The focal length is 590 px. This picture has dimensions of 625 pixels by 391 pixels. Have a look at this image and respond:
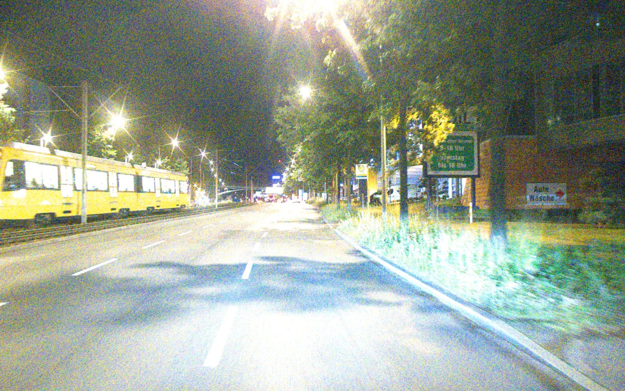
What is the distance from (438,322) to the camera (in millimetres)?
7542

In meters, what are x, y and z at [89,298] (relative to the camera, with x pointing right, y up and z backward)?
(-3.39, -1.49, -8.94)

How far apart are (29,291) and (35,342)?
347cm

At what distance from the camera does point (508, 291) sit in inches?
335

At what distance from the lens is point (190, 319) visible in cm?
746

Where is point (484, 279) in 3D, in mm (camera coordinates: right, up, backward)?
(2644, -1227, -9099)

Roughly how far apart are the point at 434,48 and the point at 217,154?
67749 mm

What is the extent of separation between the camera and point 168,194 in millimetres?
52351

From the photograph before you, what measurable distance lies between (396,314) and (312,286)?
2664mm

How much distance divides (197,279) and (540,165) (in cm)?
3644

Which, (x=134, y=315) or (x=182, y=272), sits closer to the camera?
(x=134, y=315)

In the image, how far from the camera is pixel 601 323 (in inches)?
266

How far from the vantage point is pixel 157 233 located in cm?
2422

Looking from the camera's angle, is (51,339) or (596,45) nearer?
(51,339)

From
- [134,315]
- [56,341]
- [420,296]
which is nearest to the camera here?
[56,341]

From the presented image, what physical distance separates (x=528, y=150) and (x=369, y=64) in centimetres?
2739

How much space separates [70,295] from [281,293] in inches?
129

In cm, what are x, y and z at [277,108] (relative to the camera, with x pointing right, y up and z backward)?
(-224, 529, -3767)

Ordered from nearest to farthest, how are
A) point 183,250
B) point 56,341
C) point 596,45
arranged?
point 56,341 → point 596,45 → point 183,250

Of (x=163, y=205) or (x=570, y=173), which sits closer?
(x=570, y=173)

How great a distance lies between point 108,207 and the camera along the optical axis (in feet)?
121

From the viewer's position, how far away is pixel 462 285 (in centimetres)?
948

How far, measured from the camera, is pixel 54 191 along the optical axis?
29054 mm
